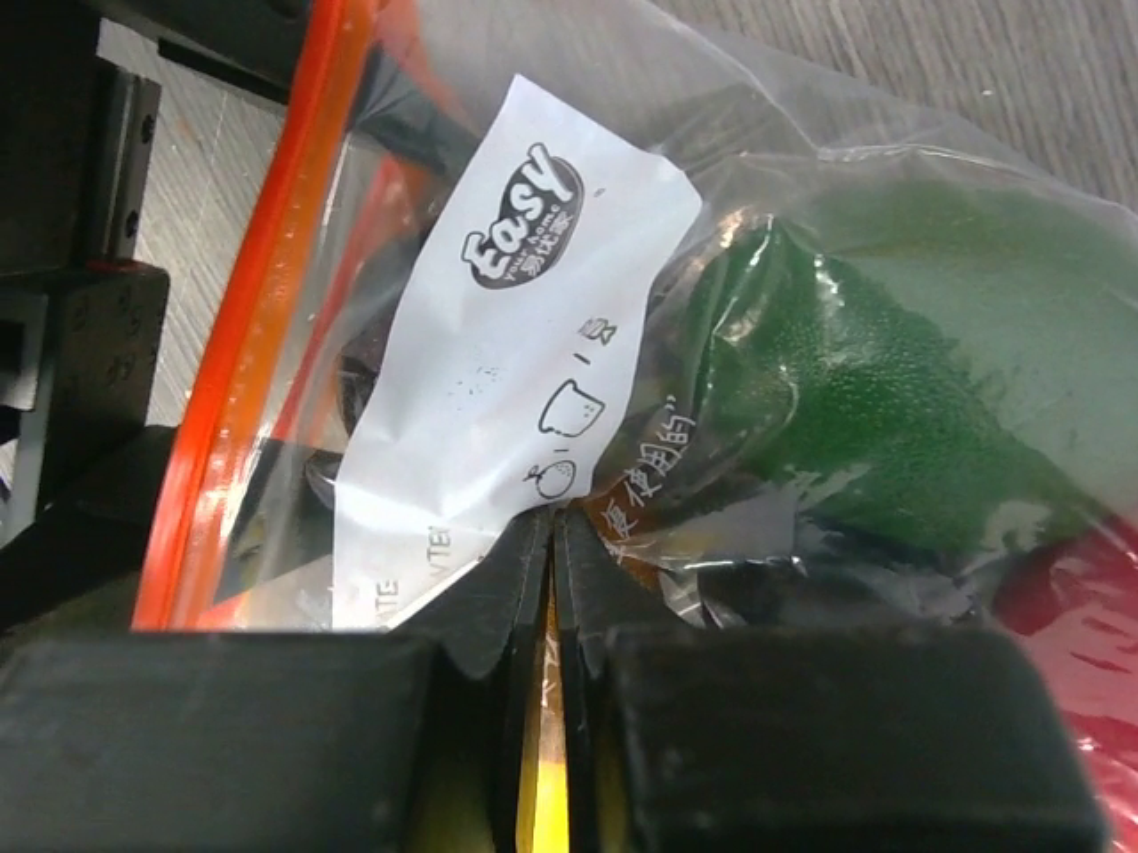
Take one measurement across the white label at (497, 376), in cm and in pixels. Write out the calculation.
Real size ≈ 4.2 cm
Opposite edges: (390, 337), (621, 421)
Size in the image = √((621 − 390)² + (421 − 337)²) = 246 px
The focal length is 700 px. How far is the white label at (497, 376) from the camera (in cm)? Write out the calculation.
Distance from the camera = focal length × real size ÷ size in the image = 700 × 4.2 ÷ 246 = 12.0 cm
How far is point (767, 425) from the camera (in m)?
0.123
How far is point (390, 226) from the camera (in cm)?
11.6
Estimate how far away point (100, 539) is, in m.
0.120
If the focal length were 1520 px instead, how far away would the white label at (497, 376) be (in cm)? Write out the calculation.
Distance from the camera = focal length × real size ÷ size in the image = 1520 × 4.2 ÷ 246 = 26.0 cm
